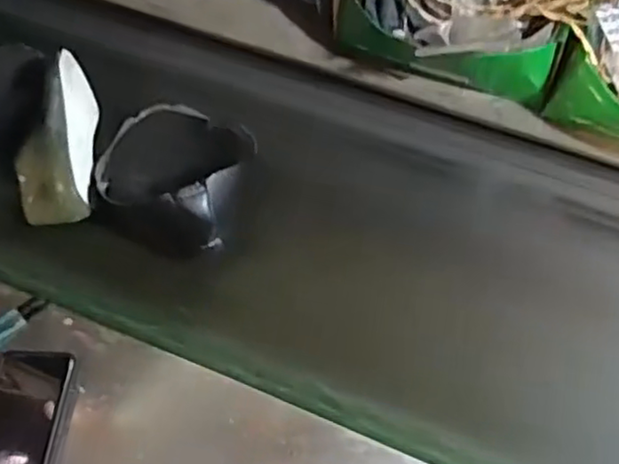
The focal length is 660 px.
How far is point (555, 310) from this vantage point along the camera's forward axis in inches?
40.96

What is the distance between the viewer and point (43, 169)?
2.629ft

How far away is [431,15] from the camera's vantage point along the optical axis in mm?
874

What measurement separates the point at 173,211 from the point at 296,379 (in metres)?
0.23

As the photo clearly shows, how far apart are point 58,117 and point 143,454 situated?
0.42 m

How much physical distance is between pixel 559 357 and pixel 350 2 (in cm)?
63.7

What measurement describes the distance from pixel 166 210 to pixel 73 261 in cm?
14.8

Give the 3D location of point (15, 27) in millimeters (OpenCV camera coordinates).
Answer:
(-509, -355, 1154)

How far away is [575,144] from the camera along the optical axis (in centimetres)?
92.3

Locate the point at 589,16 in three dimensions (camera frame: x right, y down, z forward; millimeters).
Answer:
(362, -279, 851)

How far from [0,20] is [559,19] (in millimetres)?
903

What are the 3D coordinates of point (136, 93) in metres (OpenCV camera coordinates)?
(-0.261, -0.209, 1.004)

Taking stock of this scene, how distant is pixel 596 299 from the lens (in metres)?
1.02

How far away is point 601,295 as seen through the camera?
1012 millimetres

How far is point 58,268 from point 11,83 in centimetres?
36.3

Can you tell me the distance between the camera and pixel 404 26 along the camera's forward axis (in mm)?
876

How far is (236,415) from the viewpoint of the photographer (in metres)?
0.65

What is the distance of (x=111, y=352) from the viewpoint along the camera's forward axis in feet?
2.21
